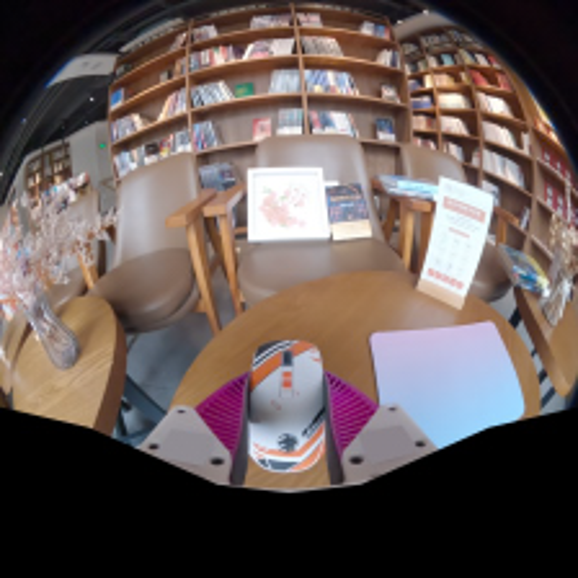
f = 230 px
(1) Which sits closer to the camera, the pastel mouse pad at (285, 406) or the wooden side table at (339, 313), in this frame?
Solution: The pastel mouse pad.
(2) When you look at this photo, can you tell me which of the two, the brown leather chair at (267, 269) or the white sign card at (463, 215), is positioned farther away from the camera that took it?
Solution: The brown leather chair.
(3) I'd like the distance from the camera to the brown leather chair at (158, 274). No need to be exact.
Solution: ~66 cm.
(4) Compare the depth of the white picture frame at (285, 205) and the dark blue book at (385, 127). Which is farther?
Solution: The dark blue book.
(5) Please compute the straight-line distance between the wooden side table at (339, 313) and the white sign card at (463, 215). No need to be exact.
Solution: ~26 cm.
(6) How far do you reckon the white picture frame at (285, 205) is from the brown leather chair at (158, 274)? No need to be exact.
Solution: ~50 cm.
